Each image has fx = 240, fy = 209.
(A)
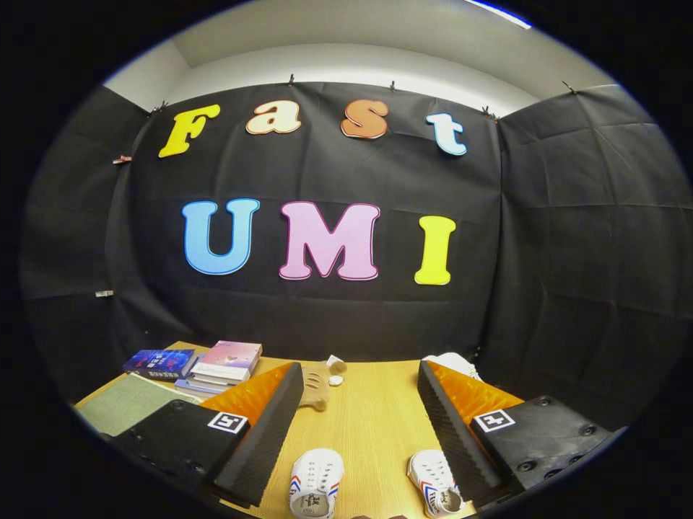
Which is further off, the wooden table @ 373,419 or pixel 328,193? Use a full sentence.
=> In terms of distance to the camera, between the wooden table @ 373,419 and pixel 328,193 the larger belongs to pixel 328,193.
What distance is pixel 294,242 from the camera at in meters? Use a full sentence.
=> Along the camera's viewing axis, pixel 294,242 is 0.814 meters out.
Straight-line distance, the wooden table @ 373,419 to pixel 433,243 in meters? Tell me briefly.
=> Straight-line distance, the wooden table @ 373,419 to pixel 433,243: 0.718 meters.
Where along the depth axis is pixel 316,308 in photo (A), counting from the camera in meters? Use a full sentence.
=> The estimated depth of pixel 316,308 in photo (A) from the camera is 0.831 meters.
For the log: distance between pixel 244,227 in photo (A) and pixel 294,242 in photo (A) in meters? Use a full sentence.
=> Between pixel 244,227 in photo (A) and pixel 294,242 in photo (A), the distance is 0.198 meters.
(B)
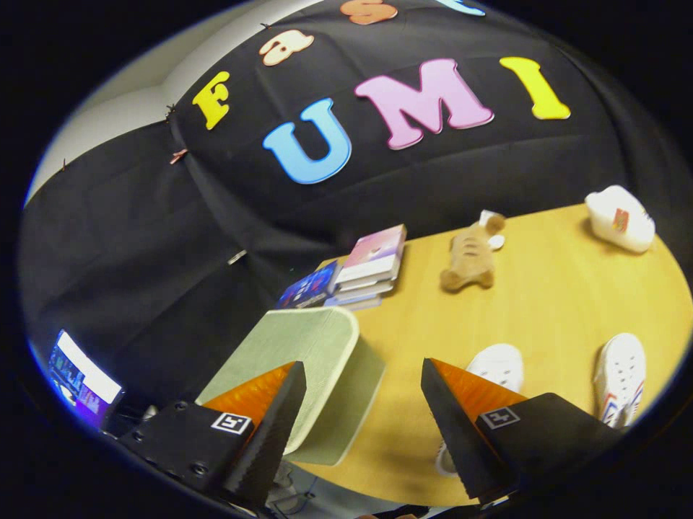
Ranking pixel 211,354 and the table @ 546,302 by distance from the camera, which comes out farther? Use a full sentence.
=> When pixel 211,354 and the table @ 546,302 are compared by camera distance, the farther is pixel 211,354.
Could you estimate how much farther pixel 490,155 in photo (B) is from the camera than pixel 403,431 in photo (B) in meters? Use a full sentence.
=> The offset in depth of pixel 490,155 in photo (B) relative to pixel 403,431 in photo (B) is 0.300 meters.
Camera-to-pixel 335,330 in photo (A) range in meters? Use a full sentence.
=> Measured from the camera, pixel 335,330 in photo (A) is 0.838 meters away.
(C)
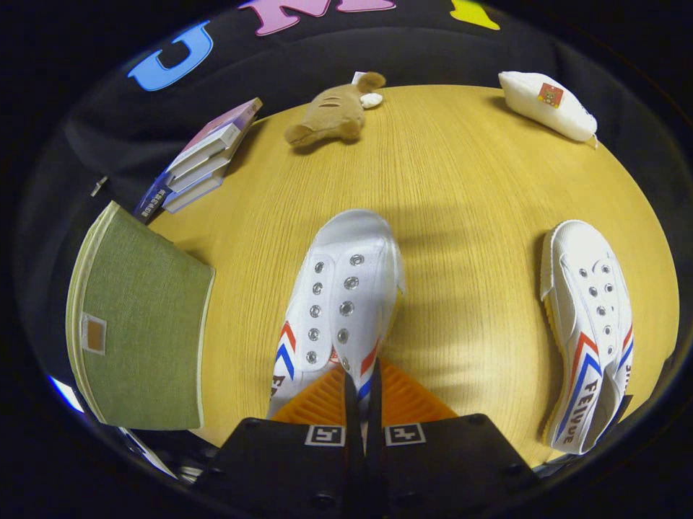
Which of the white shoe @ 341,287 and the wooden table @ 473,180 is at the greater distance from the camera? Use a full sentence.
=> Of the white shoe @ 341,287 and the wooden table @ 473,180, the one with the larger depth is the wooden table.
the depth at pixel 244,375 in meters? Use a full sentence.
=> From the viewpoint of this photo, pixel 244,375 is 0.204 meters away.
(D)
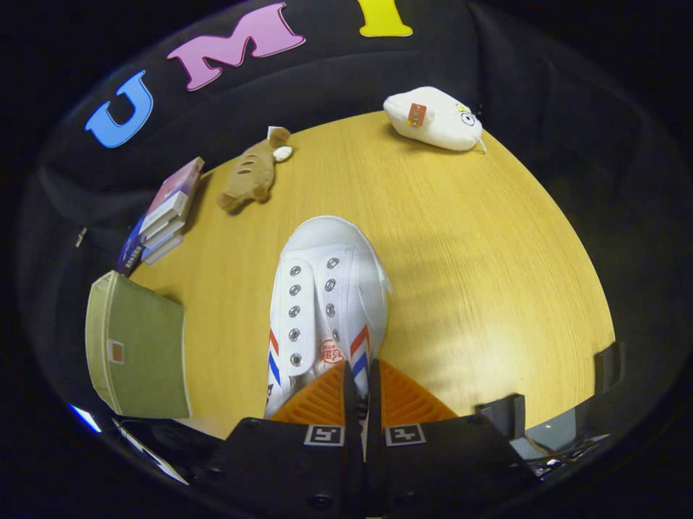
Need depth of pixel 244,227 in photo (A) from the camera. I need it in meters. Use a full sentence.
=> Pixel 244,227 in photo (A) is at a depth of 0.795 meters.
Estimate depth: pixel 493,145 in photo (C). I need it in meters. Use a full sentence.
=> The distance from the camera to pixel 493,145 in photo (C) comes out to 0.242 meters.
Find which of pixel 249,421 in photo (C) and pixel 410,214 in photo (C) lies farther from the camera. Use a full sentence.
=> Of pixel 249,421 in photo (C) and pixel 410,214 in photo (C), the one with the larger depth is pixel 410,214 in photo (C).
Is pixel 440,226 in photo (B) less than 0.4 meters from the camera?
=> Nope.
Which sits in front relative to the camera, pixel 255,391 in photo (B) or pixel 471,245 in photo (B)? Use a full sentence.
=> Comparing pixel 255,391 in photo (B) and pixel 471,245 in photo (B), the smaller distance from the camera belongs to pixel 255,391 in photo (B).
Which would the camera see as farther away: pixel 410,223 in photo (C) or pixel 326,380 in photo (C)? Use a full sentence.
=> Looking at pixel 410,223 in photo (C) and pixel 326,380 in photo (C), the one further back is pixel 410,223 in photo (C).
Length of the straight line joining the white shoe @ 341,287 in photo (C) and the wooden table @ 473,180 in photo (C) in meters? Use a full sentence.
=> A straight line from the white shoe @ 341,287 in photo (C) to the wooden table @ 473,180 in photo (C) would be 0.205 meters long.
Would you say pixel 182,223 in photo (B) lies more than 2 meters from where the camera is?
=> Nope.
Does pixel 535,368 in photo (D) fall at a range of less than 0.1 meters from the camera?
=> Nope.
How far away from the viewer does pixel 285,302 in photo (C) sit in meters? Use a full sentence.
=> From where the picture was taken, pixel 285,302 in photo (C) is about 0.228 meters away.
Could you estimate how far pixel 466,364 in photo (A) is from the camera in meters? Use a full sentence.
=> The estimated depth of pixel 466,364 in photo (A) from the camera is 0.503 meters.
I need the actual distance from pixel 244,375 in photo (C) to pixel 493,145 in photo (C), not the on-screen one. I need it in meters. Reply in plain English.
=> Straight-line distance, pixel 244,375 in photo (C) to pixel 493,145 in photo (C): 0.445 meters.
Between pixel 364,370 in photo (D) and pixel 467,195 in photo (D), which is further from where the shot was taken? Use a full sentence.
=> Of pixel 467,195 in photo (D) and pixel 364,370 in photo (D), the more distant from the viewpoint is pixel 467,195 in photo (D).
